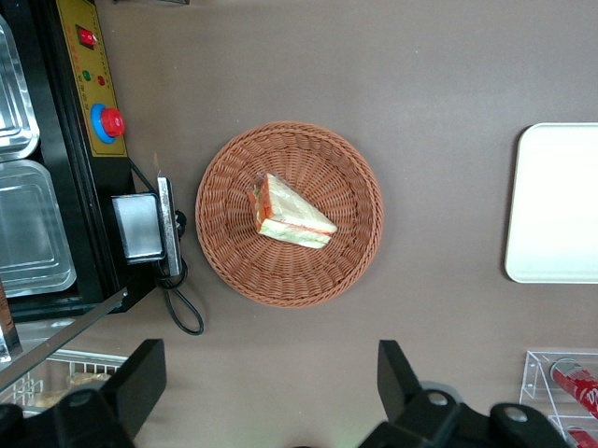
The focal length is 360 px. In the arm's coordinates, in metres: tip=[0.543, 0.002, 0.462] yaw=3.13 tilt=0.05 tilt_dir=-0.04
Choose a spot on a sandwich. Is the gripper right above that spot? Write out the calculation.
Sandwich: at (289, 214)
Going straight down, the gripper lands at: (304, 223)
Error right in the picture ≈ -0.020 m
Error up in the picture ≈ 0.016 m
Picture right, in the arm's axes = (cos(yaw), sin(yaw)) = (cos(3.13), sin(3.13)) = (-1.000, 0.012)
Picture up, in the arm's axes = (-sin(yaw), cos(yaw)) = (-0.012, -1.000)
Move = error right × picture right + error up × picture up = -0.020 × (-1.000, 0.012) + 0.016 × (-0.012, -1.000) = (0.020, -0.016) m
New position = tip + move = (0.543, 0.002) + (0.020, -0.016) = (0.563, -0.014) m
Length of the move = √(0.020² + (-0.016)²) = 0.026 m
Lined up (within 0.02 m)? 0.026 ≥ 0.02, so no
